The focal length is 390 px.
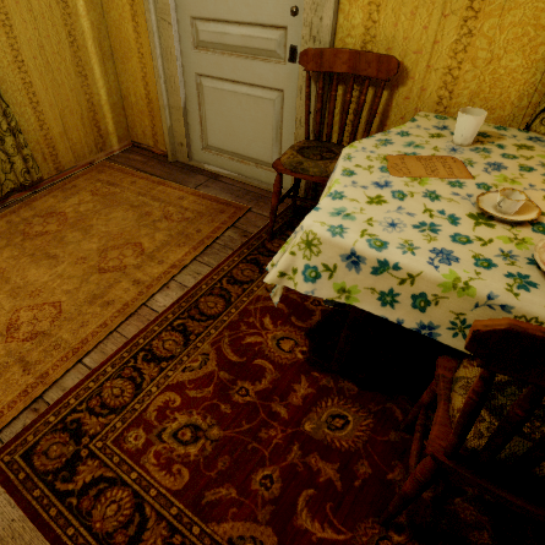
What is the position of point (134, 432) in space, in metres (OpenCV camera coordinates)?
(-0.61, 0.71, 1.65)

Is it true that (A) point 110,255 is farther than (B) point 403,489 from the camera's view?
Yes

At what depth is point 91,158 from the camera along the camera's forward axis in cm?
357

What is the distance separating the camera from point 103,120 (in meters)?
3.54

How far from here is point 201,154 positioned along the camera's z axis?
11.6ft

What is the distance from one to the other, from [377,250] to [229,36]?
7.42 ft

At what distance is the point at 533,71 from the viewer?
6.61ft

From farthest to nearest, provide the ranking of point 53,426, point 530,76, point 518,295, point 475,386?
1. point 530,76
2. point 53,426
3. point 518,295
4. point 475,386

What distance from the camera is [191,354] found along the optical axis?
6.51 feet

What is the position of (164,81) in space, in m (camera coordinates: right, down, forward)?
(-0.90, -1.58, 3.23)

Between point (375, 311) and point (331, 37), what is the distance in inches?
69.7

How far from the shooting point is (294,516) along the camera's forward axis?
1.45 m

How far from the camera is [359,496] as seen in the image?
1.52 m

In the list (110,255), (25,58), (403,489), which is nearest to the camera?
(403,489)

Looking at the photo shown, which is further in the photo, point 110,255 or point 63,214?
point 63,214

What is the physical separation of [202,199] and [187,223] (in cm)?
36

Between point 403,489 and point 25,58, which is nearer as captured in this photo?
point 403,489

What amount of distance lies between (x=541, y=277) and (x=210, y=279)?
169 centimetres

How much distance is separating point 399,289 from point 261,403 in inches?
34.1

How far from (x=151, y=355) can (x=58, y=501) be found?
2.42 feet

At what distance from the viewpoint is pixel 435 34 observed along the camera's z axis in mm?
2129

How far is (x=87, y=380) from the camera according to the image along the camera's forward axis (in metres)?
1.84

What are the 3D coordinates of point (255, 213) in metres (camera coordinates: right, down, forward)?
(-0.14, -0.45, 3.03)
